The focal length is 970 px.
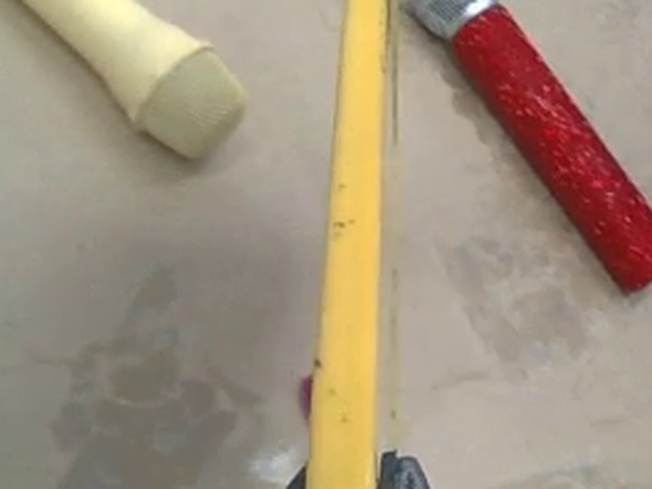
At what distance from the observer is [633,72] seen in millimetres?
678

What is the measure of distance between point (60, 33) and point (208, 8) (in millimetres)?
95

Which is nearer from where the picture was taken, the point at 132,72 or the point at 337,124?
the point at 337,124

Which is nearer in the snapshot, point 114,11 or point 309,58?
point 114,11

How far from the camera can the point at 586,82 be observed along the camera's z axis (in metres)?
0.644

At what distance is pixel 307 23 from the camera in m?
0.547

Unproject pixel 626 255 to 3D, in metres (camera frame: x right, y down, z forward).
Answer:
(0.169, 0.006, 0.530)

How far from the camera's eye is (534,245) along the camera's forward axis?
53.7 cm

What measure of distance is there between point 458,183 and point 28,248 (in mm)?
236

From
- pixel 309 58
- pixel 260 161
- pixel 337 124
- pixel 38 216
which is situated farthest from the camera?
pixel 309 58

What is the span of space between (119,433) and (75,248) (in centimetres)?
8.2

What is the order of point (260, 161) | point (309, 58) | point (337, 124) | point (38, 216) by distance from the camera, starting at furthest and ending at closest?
point (309, 58) > point (260, 161) > point (38, 216) > point (337, 124)

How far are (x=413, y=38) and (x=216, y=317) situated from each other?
24.4cm

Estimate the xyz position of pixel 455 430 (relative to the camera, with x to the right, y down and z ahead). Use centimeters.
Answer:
(6.1, 8.8, 44.6)

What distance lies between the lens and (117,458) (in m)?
0.370

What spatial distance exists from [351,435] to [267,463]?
0.322 meters

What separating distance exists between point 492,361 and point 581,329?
7.1 centimetres

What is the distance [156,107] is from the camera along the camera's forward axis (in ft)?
1.399

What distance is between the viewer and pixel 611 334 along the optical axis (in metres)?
0.527

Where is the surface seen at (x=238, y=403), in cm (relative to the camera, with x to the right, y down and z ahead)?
(-3.6, 6.7, 40.5)

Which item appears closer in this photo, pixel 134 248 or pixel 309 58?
pixel 134 248

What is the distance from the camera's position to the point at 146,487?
369 mm

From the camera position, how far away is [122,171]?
17.35 inches
